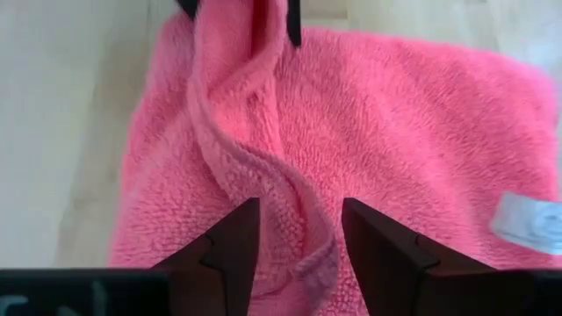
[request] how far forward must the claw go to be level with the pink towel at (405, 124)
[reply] Estimated 4.3cm.
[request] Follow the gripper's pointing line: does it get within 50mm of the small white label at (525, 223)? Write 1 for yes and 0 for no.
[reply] 0
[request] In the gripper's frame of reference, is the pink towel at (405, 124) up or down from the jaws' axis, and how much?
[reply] Go 2.2cm up.
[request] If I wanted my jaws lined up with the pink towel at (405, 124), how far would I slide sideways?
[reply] 5.3cm right.
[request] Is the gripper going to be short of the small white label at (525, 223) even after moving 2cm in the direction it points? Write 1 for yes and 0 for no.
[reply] 0
